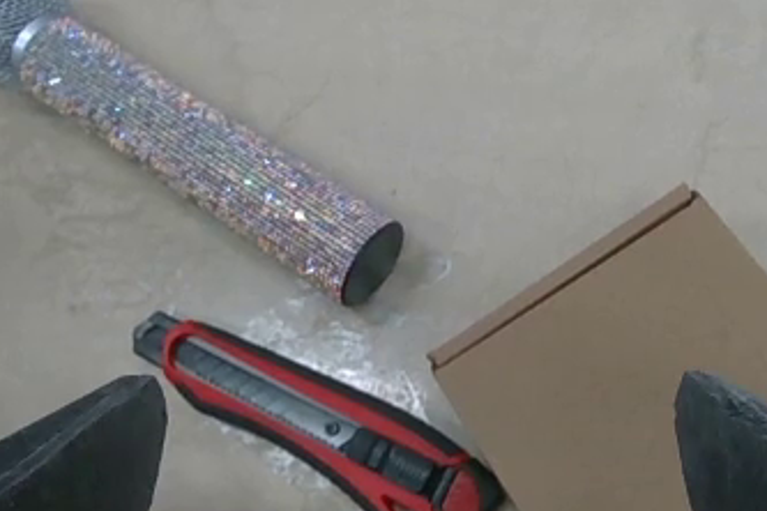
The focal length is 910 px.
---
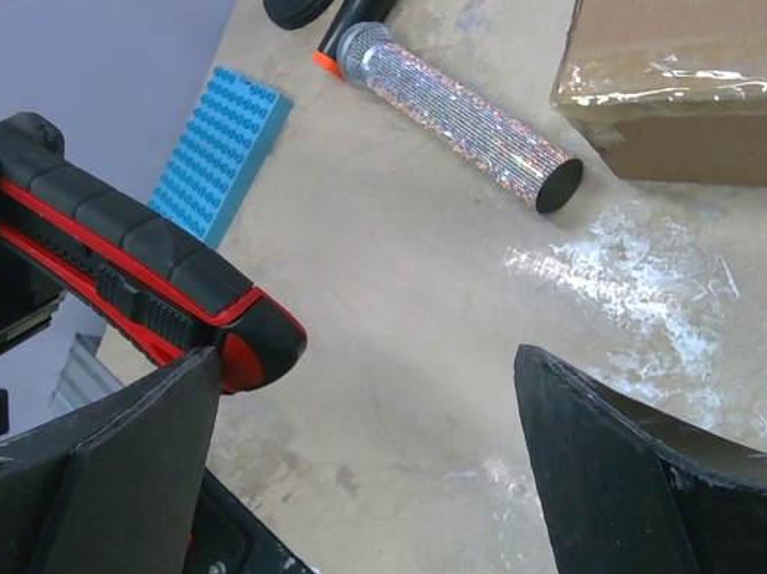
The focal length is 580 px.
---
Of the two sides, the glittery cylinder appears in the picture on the right.
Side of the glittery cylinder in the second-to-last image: left.
